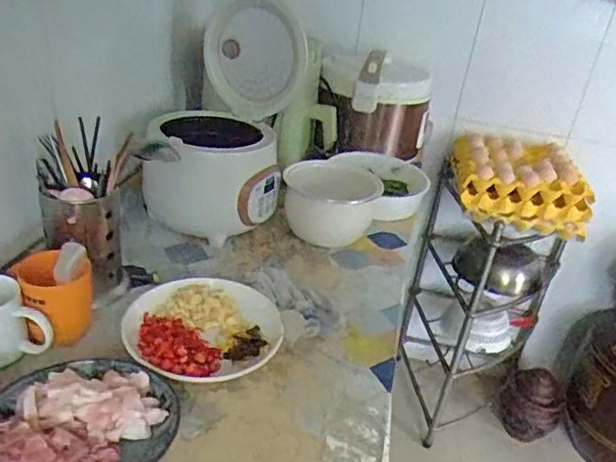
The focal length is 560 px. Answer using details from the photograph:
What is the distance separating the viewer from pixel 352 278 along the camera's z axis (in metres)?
0.95

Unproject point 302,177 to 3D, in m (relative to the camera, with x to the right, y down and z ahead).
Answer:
(-0.010, -0.101, 1.069)

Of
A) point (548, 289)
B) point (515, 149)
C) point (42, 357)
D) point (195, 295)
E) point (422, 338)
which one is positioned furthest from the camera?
point (422, 338)

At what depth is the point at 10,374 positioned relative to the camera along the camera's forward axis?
675 mm

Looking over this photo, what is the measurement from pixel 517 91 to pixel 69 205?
127.9 centimetres

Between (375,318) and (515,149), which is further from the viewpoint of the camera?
(515,149)

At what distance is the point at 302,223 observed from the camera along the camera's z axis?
988 mm

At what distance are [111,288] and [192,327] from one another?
147 millimetres

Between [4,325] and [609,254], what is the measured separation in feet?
5.39

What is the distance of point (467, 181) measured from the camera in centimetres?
137.3

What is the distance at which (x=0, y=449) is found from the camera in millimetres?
535

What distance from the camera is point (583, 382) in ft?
5.26

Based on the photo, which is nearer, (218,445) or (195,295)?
(218,445)

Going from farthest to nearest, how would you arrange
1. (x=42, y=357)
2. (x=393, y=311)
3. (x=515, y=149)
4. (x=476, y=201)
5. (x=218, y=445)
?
(x=515, y=149)
(x=476, y=201)
(x=393, y=311)
(x=42, y=357)
(x=218, y=445)

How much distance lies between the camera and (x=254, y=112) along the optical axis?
1040 millimetres

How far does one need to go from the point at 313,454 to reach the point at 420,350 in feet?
4.53

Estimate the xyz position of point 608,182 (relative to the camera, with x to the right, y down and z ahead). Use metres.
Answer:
(0.866, -0.140, 1.623)

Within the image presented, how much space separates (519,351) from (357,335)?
3.991ft

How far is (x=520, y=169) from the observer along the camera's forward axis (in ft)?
4.77

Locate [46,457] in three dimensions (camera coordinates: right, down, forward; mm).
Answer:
(-241, 209, 512)

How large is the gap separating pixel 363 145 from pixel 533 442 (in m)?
1.13

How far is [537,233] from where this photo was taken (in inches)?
53.41

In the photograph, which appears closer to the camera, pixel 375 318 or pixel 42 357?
pixel 42 357
